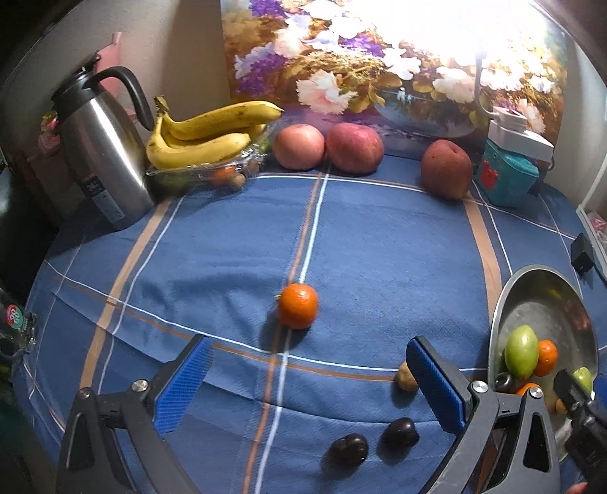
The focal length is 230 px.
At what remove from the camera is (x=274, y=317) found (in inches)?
7.81

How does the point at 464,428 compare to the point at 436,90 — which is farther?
the point at 436,90

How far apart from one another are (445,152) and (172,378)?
327mm

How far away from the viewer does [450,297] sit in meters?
0.190

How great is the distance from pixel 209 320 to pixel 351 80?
353mm

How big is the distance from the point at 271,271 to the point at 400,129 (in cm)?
28.4

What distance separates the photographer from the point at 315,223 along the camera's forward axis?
252 mm

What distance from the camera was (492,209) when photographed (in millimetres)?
250

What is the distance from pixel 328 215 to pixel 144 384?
23.5 cm

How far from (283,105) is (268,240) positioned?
0.226m

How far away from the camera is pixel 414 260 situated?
216 millimetres

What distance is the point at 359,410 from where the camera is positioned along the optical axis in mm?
151

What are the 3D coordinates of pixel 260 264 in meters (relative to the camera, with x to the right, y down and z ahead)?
(-0.047, -0.003, 0.227)

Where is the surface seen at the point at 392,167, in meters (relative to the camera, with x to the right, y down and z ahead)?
(0.127, -0.149, 0.306)

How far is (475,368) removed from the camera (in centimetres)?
15.3

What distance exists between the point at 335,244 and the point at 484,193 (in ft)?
0.887

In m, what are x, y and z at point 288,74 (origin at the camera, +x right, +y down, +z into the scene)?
(-0.028, -0.283, 0.255)

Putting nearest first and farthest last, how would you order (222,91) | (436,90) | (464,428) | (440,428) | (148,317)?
1. (464,428)
2. (440,428)
3. (148,317)
4. (436,90)
5. (222,91)

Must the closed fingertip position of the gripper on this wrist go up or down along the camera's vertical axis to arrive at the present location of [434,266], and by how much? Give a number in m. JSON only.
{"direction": "up", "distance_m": 0.035}

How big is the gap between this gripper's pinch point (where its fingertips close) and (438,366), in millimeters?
76

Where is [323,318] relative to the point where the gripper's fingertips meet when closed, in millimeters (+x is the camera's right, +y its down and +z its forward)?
(14, 8, 64)

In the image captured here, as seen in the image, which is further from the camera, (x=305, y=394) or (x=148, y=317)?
(x=148, y=317)

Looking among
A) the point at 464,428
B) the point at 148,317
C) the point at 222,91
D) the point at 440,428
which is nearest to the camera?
the point at 464,428

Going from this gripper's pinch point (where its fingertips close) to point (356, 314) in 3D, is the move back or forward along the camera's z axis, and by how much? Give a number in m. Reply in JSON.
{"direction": "forward", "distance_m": 0.063}

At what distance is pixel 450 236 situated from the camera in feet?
0.747

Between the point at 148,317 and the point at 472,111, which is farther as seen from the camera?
the point at 472,111

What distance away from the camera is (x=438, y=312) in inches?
7.22
